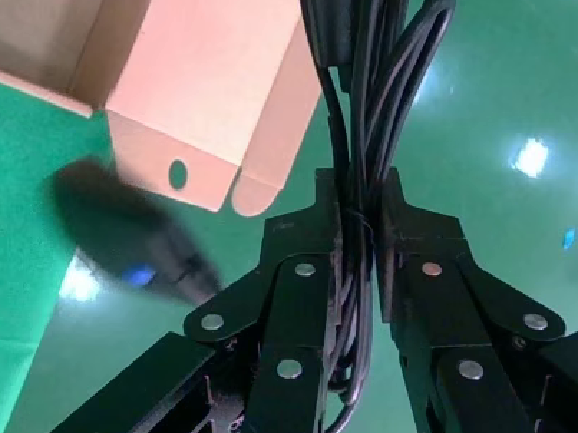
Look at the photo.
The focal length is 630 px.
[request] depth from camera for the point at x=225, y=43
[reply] 498 millimeters
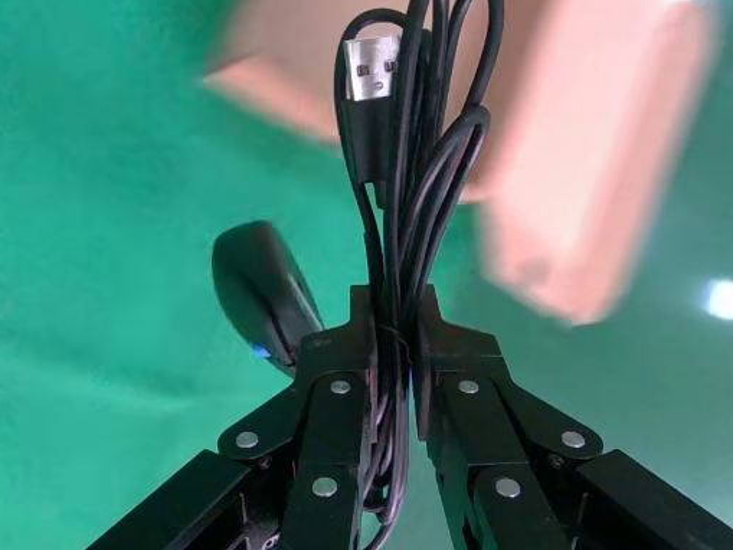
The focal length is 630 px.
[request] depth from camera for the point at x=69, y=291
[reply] 341 millimeters
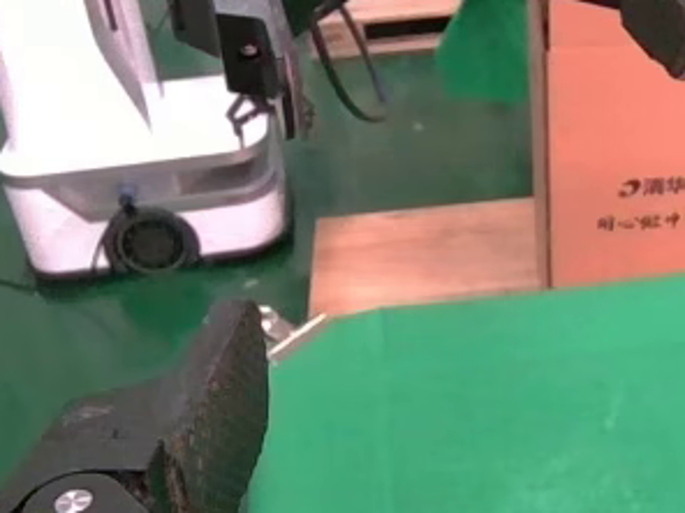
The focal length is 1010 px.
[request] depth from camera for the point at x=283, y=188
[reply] 2234 millimeters
